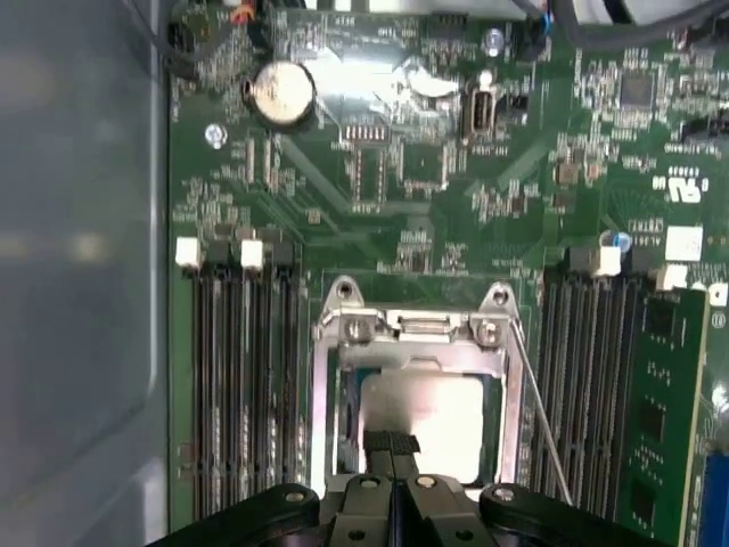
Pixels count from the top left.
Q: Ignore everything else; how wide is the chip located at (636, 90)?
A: About 1.1 centimetres
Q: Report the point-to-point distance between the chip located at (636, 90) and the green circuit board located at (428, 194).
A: About 8.3 centimetres
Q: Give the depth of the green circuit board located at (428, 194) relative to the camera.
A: About 16.1 centimetres
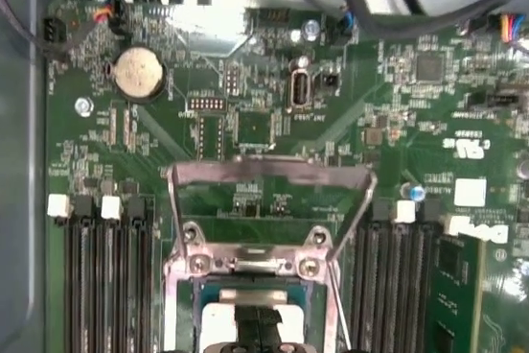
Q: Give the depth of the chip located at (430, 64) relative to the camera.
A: About 16.4 centimetres
